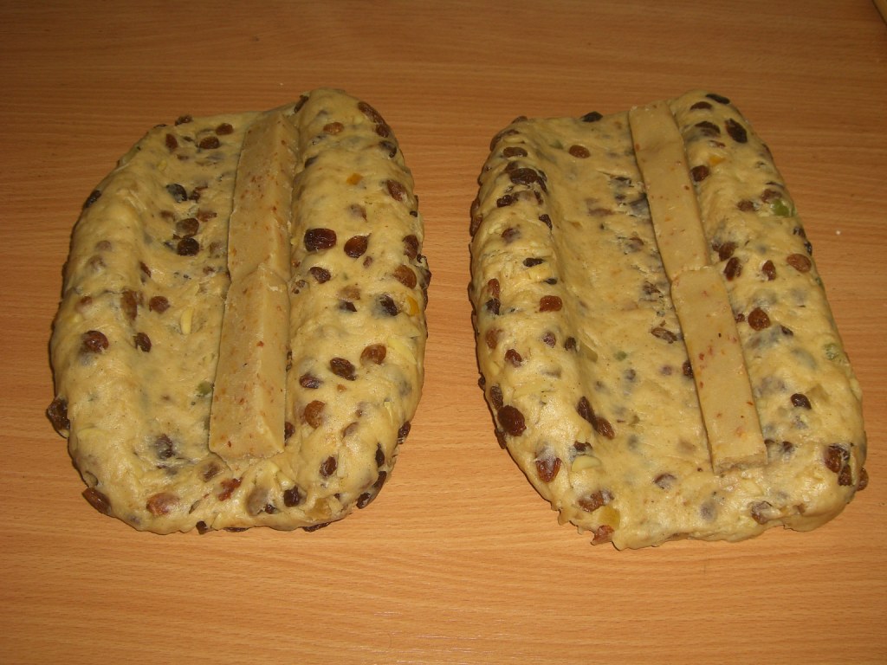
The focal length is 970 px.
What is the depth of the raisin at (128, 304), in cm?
56.7
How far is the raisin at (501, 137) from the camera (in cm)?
64.0
